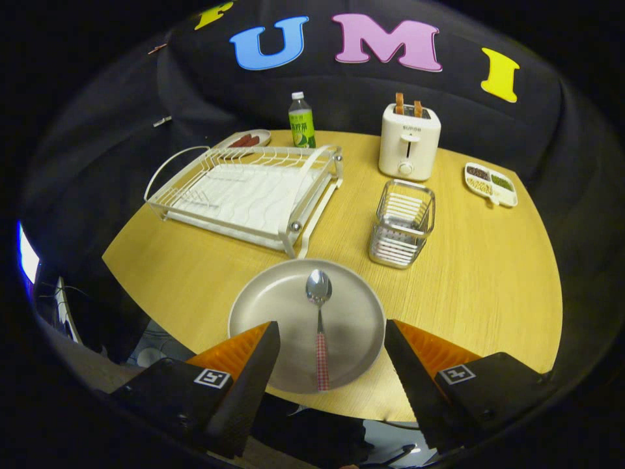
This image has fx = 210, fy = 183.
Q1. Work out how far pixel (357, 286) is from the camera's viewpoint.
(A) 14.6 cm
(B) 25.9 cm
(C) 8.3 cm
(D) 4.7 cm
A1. B

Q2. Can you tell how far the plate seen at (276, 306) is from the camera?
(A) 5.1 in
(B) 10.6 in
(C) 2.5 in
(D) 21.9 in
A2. B

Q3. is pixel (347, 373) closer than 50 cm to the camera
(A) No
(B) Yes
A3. B

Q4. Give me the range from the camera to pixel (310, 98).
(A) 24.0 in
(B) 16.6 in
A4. A

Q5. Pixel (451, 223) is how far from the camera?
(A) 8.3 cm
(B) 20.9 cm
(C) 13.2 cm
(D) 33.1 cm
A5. D

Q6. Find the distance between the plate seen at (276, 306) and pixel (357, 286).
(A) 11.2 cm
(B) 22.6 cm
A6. A

